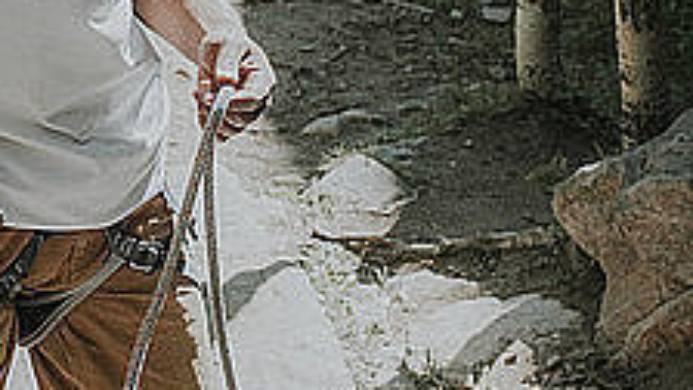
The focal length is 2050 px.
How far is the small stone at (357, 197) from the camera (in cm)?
612.9
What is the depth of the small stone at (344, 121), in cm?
683.2
